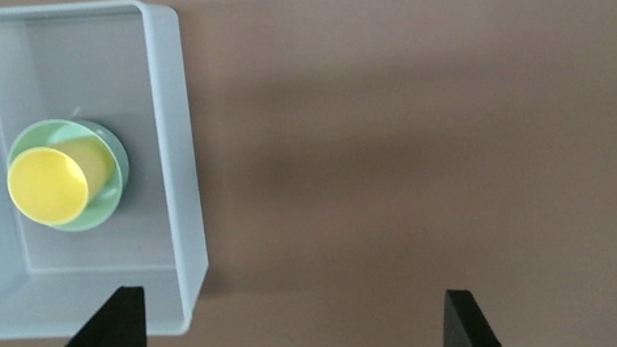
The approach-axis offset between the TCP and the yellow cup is 30.8 centimeters.
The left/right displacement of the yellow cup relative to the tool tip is 25.0 centimeters left.
